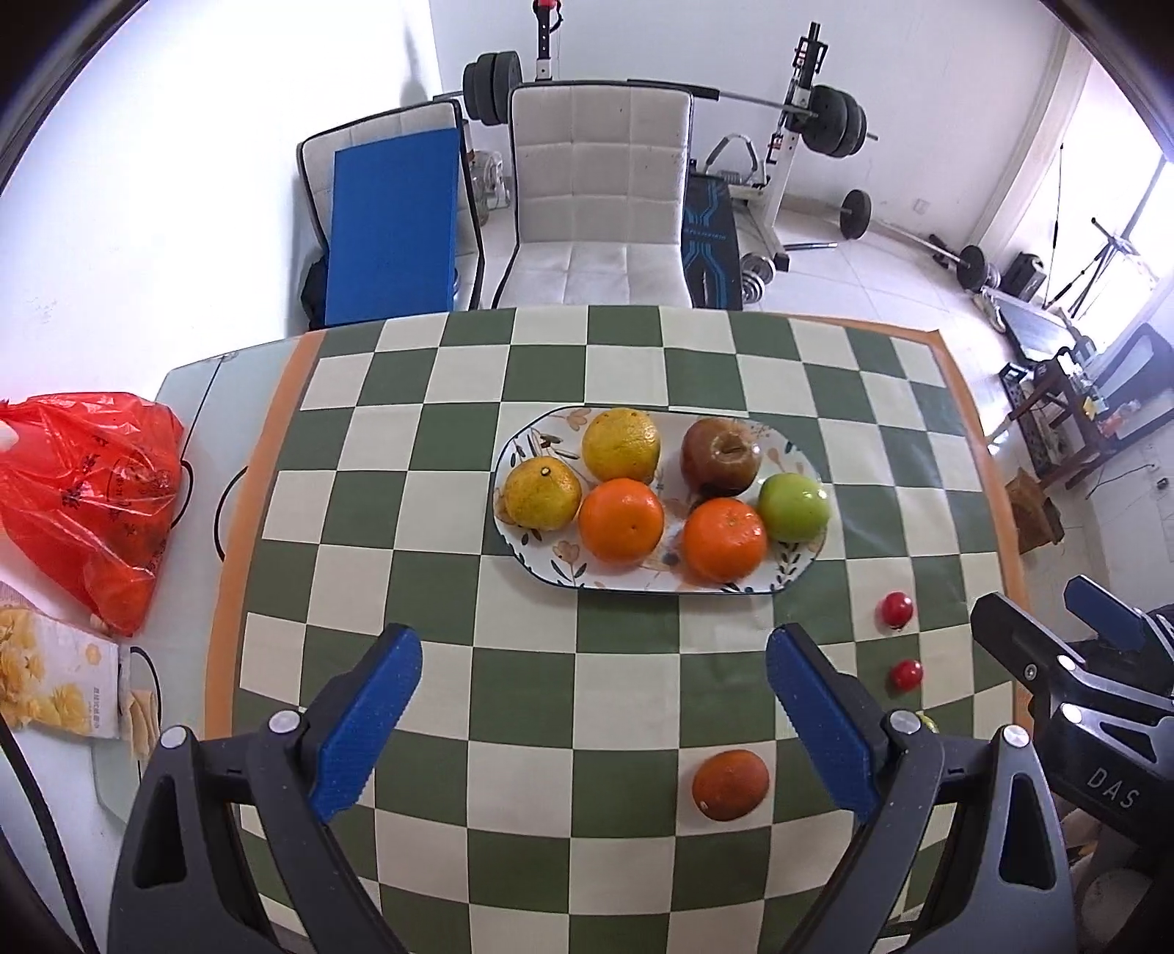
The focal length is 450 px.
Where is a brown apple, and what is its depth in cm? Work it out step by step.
Pixel: (718, 454)
Edge pixels: (680, 457), (761, 457)
Size in pixels = 761 - 680 = 81 px
Actual size ~ 6.3 cm
Distance = focal length * actual size / size in pixels = 450 * 6.3 / 81 = 35.0 cm
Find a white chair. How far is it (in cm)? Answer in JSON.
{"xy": [597, 212], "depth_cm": 90.4}
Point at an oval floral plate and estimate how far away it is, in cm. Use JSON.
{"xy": [797, 568], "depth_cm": 32.6}
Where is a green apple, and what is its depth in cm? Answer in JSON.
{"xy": [795, 506], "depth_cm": 31.3}
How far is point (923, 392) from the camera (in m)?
0.437
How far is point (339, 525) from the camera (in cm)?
36.5
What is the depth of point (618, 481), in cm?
32.1
